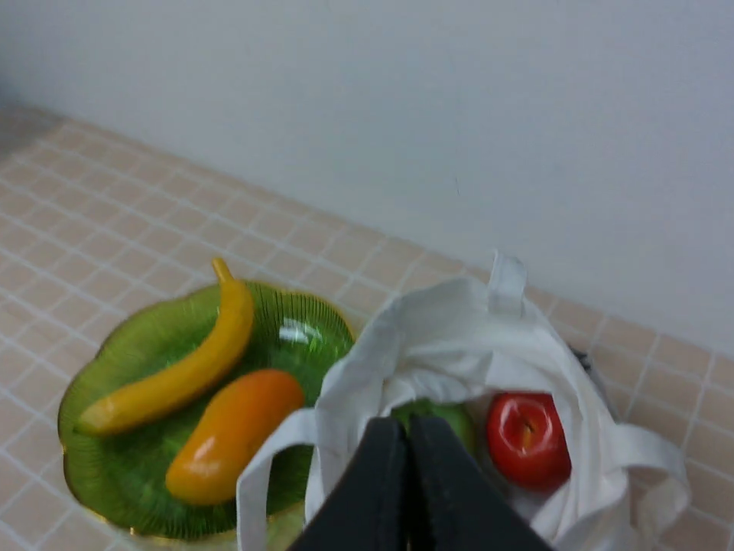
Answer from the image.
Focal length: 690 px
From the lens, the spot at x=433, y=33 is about 550 millimetres away.
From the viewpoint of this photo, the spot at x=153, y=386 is 512 millimetres away.
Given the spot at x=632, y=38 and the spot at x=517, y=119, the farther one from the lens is the spot at x=517, y=119.
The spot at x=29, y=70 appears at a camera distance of 879 millimetres.
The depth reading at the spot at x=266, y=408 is 486 millimetres.
